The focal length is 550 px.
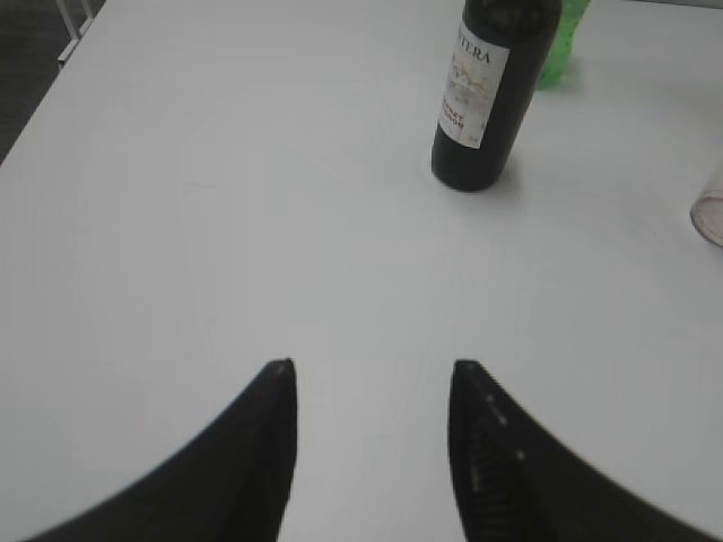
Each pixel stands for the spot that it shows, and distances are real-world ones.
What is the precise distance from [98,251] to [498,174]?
301mm

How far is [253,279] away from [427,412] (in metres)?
0.146

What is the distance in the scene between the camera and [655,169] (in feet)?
1.520

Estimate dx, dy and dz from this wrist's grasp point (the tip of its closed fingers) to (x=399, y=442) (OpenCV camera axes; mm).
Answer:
(19, 77, 199)

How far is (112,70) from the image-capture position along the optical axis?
0.510 m

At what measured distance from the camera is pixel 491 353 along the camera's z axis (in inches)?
13.97

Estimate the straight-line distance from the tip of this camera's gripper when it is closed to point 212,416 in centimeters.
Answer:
23.1

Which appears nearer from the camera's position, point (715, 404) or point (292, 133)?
point (715, 404)

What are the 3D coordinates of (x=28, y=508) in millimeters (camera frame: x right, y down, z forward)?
(-173, 134, 291)

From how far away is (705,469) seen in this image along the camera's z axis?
1.044 feet

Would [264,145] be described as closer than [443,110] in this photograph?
No

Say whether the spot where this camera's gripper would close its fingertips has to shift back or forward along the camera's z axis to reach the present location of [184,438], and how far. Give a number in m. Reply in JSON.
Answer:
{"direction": "forward", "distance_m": 0.195}

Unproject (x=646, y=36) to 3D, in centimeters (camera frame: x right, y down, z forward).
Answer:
(29.7, -22.5, 58.5)

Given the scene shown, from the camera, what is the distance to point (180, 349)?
0.348 metres

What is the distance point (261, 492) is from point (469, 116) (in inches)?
13.13

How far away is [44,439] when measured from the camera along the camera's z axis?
31.2cm

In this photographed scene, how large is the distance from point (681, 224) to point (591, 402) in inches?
7.02

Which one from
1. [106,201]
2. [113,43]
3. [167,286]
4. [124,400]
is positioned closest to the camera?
[124,400]

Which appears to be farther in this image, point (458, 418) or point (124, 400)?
point (124, 400)

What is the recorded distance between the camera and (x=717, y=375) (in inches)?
13.92

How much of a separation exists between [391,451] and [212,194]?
0.232 m

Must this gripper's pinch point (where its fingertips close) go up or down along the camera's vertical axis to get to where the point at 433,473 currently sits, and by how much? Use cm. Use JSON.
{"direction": "down", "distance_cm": 9.1}

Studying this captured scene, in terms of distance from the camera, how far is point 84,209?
0.411m

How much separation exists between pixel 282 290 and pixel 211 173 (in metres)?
0.126

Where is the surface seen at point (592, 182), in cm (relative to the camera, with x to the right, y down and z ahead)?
(18.7, -5.7, 45.2)

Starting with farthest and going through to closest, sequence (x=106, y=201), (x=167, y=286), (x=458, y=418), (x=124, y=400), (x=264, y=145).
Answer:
(x=264, y=145) → (x=106, y=201) → (x=167, y=286) → (x=124, y=400) → (x=458, y=418)

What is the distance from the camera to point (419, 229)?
0.414m
